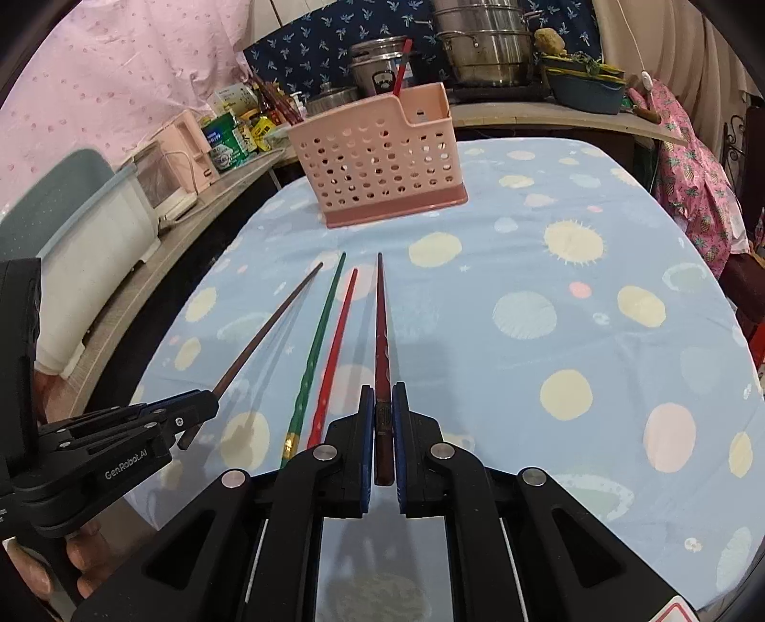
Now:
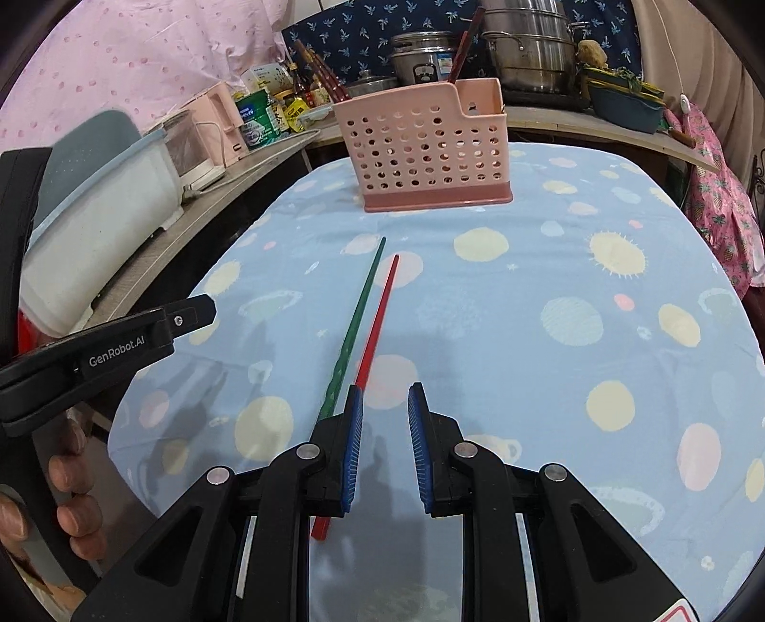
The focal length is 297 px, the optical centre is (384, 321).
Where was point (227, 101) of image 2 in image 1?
[194, 128]
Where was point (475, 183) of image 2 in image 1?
[428, 188]
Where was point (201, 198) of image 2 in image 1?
[176, 228]
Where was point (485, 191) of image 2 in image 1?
[439, 195]
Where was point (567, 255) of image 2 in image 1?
[520, 250]
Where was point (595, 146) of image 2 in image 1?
[557, 134]
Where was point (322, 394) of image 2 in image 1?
[292, 406]
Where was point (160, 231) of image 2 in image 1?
[140, 264]
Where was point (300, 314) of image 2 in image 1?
[271, 333]
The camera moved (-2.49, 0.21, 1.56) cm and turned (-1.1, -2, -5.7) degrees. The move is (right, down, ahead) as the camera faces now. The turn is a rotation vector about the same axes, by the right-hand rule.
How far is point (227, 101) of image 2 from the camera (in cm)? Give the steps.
Match in image 1: (194, 128)
Lens distortion: too large to triangulate
Estimated depth ≈ 52.5 cm
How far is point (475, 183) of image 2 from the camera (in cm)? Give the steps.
Match in image 1: (428, 188)
Lens distortion: too large to triangulate
Estimated depth ≈ 30.0 cm
